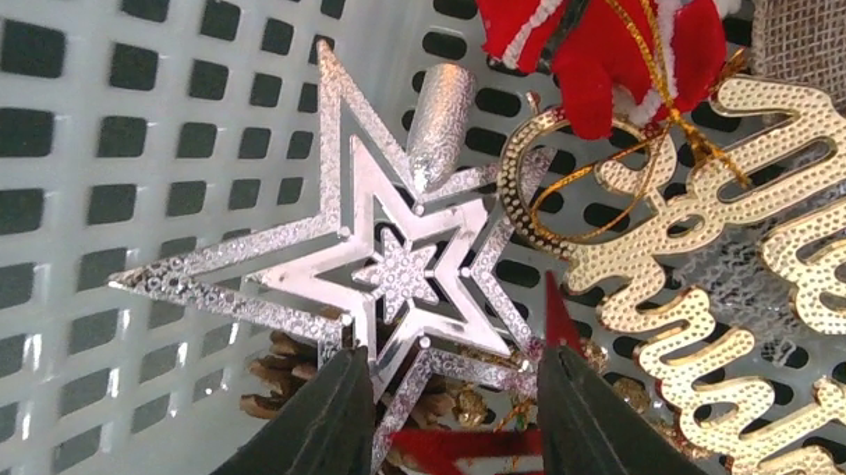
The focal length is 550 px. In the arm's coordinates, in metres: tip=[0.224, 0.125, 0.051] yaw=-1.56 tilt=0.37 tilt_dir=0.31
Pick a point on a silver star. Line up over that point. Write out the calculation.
Silver star: at (406, 273)
Where the gripper would land: (463, 346)
Error right in the image ≈ -0.012 m
Error up in the image ≈ 0.014 m
Image right, in the arm's axes = (cos(yaw), sin(yaw)) = (cos(-1.56), sin(-1.56)) = (0.011, -1.000)
Image up, in the arm's axes = (-sin(yaw), cos(yaw)) = (1.000, 0.011)
Move = error right × image right + error up × image up = -0.012 × (0.011, -1.000) + 0.014 × (1.000, 0.011) = (0.014, 0.012) m
Target = tip + move = (0.224, 0.125) + (0.014, 0.012) = (0.238, 0.137) m
Distance to move = √(0.014² + 0.012²) = 0.018 m
Lined up before moving (within 0.02 m)? 0.018 < 0.02, so yes
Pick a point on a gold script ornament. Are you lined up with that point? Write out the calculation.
Gold script ornament: at (821, 165)
Where the gripper would land: (463, 346)
Error right in the image ≈ 0.069 m
Error up in the image ≈ 0.035 m
Image right, in the arm's axes = (cos(yaw), sin(yaw)) = (cos(-1.56), sin(-1.56)) = (0.011, -1.000)
Image up, in the arm's axes = (-sin(yaw), cos(yaw)) = (1.000, 0.011)
Move = error right × image right + error up × image up = 0.069 × (0.011, -1.000) + 0.035 × (1.000, 0.011) = (0.036, -0.069) m
Target = tip + move = (0.224, 0.125) + (0.036, -0.069) = (0.260, 0.056) m
Distance to move = √(0.036² + (-0.069)²) = 0.078 m
Lined up (within 0.02 m)? 0.078 ≥ 0.02, so no
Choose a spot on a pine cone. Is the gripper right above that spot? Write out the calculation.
Pine cone: at (279, 372)
Where the gripper would land: (463, 346)
Error right in the image ≈ -0.037 m
Error up in the image ≈ -0.005 m
Image right, in the arm's axes = (cos(yaw), sin(yaw)) = (cos(-1.56), sin(-1.56)) = (0.011, -1.000)
Image up, in the arm's axes = (-sin(yaw), cos(yaw)) = (1.000, 0.011)
Move = error right × image right + error up × image up = -0.037 × (0.011, -1.000) + (-0.005) × (1.000, 0.011) = (-0.005, 0.037) m
Target = tip + move = (0.224, 0.125) + (-0.005, 0.037) = (0.219, 0.162) m
Distance to move = √((-0.005)² + 0.037²) = 0.037 m
Lined up (within 0.02 m)? 0.037 ≥ 0.02, so no
